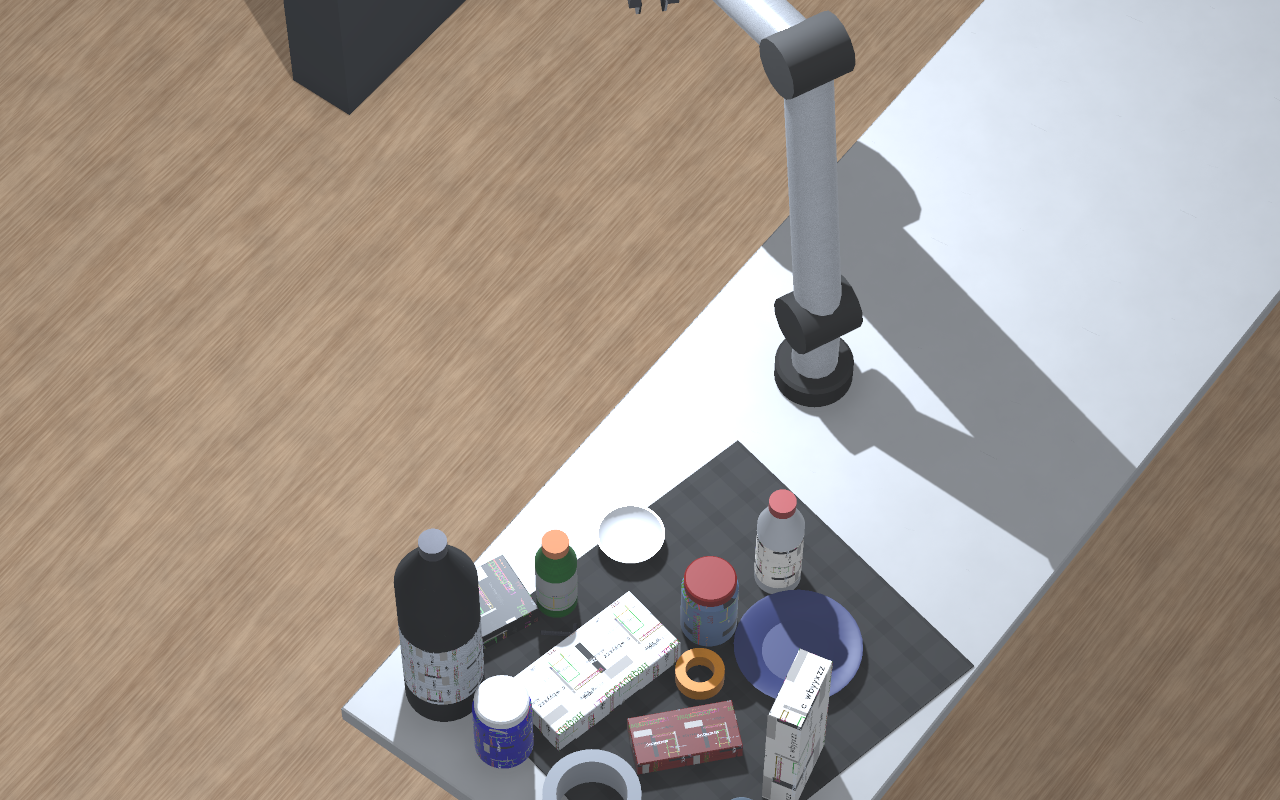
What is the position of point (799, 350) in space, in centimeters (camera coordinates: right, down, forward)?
(18.0, -5.6, 398.2)

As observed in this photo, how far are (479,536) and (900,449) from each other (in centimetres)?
89.5

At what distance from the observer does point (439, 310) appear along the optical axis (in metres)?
4.963

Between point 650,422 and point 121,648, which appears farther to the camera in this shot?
point 121,648

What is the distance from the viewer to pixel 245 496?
15.727 ft

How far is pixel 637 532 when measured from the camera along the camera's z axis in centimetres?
397.1

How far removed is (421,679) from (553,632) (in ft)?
0.630

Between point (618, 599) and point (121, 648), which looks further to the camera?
point (121, 648)

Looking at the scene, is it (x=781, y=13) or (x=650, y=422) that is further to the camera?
(x=650, y=422)

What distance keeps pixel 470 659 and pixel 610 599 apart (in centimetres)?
23.4

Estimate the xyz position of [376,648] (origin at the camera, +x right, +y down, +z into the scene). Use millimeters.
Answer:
(-349, 329, 4666)

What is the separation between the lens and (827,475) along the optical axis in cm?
402.1

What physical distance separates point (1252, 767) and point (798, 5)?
1391mm

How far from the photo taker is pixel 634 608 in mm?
3877

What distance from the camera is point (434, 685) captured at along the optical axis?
12.383ft

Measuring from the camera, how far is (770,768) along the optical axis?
3.732 m

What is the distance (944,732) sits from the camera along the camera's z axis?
460.1 centimetres
